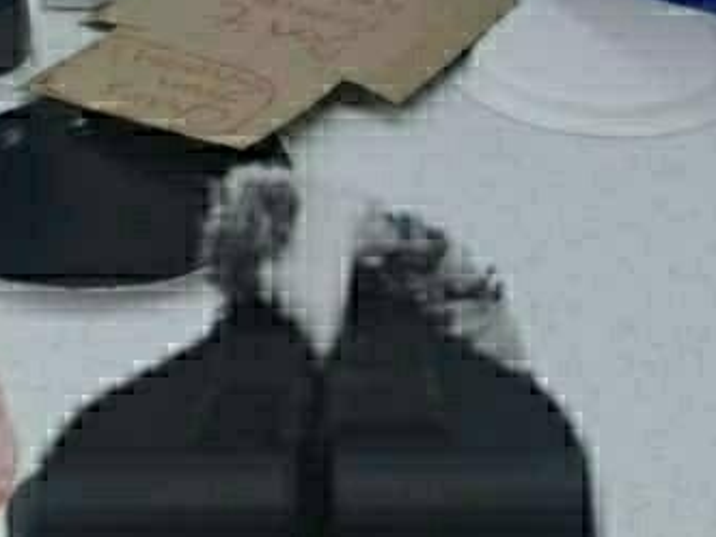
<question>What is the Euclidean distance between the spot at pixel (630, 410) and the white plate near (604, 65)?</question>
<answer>around 339mm</answer>
